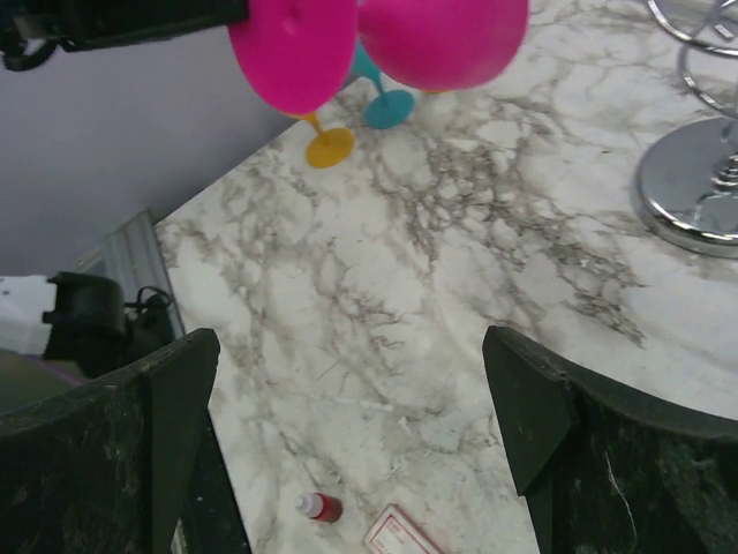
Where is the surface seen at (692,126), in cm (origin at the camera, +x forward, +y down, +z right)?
(42.6, -14.5, 30.5)

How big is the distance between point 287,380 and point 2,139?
0.488 meters

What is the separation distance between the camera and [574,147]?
19.25 inches

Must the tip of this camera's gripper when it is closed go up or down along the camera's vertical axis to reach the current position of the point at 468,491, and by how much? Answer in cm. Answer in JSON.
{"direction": "down", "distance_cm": 15.2}

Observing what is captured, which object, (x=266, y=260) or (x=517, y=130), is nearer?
(x=517, y=130)

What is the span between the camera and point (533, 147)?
50.8cm

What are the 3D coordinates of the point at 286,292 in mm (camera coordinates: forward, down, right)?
(535, 16, -100)

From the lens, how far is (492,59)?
0.836 feet

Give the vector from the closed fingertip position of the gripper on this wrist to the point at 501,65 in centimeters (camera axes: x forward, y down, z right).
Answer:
(11.4, -14.3, 8.3)

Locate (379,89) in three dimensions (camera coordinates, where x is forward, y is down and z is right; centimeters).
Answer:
(60.4, -25.3, 1.2)

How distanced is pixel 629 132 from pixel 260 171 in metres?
0.479

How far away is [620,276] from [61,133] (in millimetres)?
694

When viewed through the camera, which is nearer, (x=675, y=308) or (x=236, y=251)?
(x=675, y=308)

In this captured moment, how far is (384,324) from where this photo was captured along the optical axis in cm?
46.6

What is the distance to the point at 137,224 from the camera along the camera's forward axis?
2.357ft

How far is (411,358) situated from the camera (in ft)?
1.435

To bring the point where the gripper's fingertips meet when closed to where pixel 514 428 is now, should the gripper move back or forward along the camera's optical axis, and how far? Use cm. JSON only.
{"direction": "back", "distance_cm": 2.9}

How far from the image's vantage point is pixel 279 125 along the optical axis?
2.408ft

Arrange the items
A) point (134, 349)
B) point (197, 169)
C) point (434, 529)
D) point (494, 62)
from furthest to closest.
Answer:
point (197, 169)
point (134, 349)
point (434, 529)
point (494, 62)

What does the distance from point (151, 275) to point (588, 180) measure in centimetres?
57.3

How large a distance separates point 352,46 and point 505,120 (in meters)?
0.423

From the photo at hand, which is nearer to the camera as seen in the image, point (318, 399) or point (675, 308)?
point (675, 308)

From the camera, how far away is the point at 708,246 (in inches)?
14.86

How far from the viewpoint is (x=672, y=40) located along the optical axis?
0.512 metres

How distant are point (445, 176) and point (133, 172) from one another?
18.47 inches

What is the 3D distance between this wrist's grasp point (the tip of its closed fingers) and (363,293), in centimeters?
34.5

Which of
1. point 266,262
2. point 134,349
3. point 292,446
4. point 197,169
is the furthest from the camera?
point 197,169
